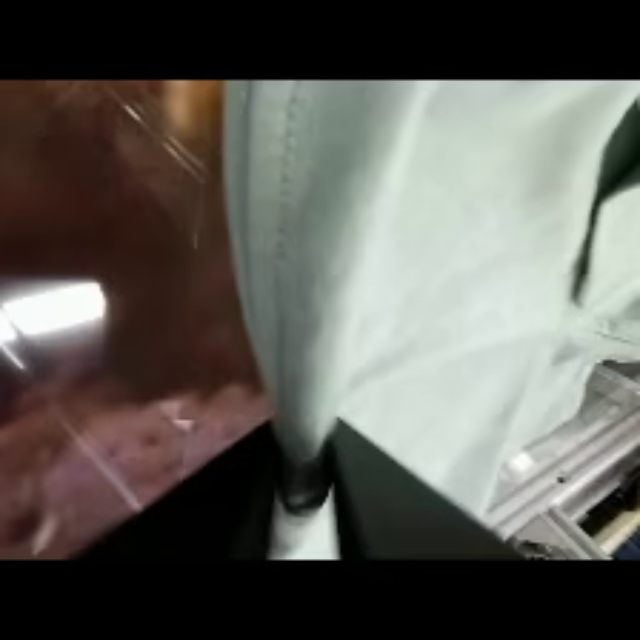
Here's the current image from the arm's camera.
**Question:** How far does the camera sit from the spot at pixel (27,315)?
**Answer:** About 0.11 metres

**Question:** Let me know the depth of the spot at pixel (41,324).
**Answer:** About 0.12 metres

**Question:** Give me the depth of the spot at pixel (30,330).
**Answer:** About 0.12 metres

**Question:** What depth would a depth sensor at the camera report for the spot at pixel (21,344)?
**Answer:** About 0.12 metres

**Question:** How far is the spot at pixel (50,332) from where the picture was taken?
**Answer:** About 0.12 metres

